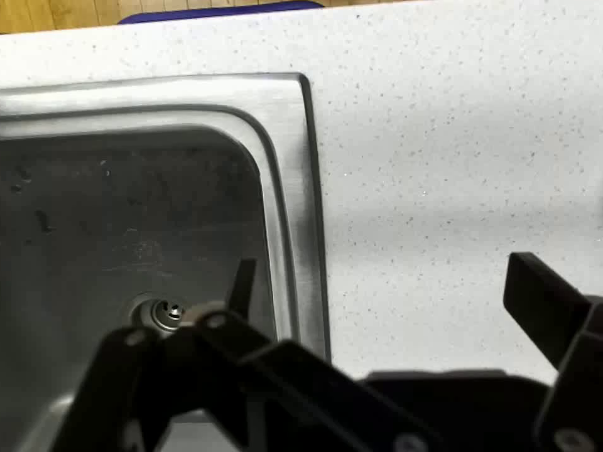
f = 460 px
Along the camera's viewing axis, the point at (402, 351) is 0.438 metres out.
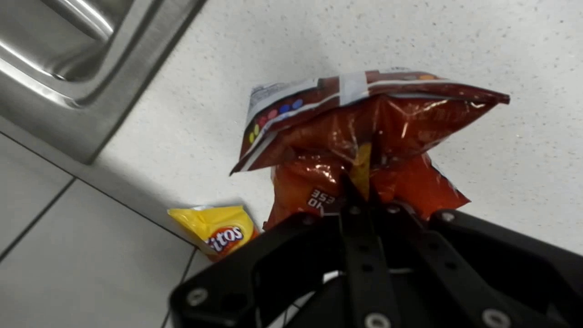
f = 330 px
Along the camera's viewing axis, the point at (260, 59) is 0.328 metres out.
